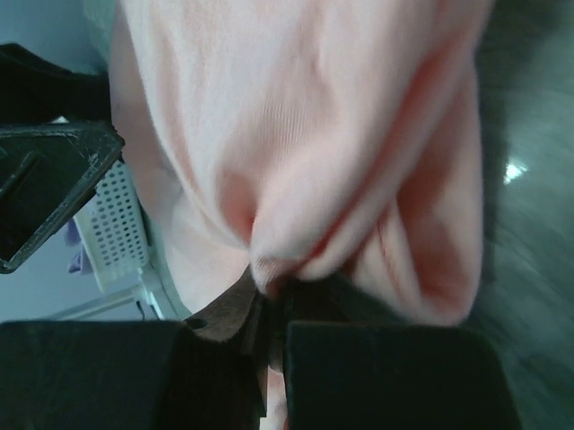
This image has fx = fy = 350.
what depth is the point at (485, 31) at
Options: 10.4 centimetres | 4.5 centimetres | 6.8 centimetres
6.8 centimetres
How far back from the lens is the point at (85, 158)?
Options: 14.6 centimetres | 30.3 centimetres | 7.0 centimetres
14.6 centimetres
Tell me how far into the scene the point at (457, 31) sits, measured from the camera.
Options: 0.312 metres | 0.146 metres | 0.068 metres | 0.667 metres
0.068 metres
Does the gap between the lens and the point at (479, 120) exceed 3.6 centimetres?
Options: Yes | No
Yes
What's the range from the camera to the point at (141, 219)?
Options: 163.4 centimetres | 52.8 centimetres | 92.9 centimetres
52.8 centimetres
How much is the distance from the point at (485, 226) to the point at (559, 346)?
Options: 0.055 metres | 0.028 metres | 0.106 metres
0.028 metres
